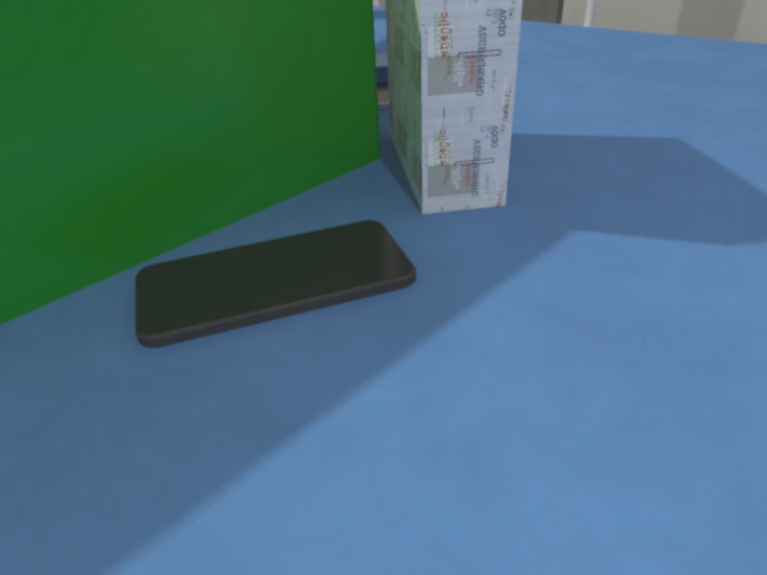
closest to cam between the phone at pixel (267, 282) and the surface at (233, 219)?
The phone at pixel (267, 282).
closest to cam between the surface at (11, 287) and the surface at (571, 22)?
The surface at (11, 287).
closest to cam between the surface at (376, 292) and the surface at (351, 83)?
The surface at (376, 292).
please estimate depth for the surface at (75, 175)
Around 30.1 centimeters.
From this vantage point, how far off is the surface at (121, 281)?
Around 33.1 centimeters.
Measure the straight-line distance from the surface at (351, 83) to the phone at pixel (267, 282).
Around 18.0 centimeters.
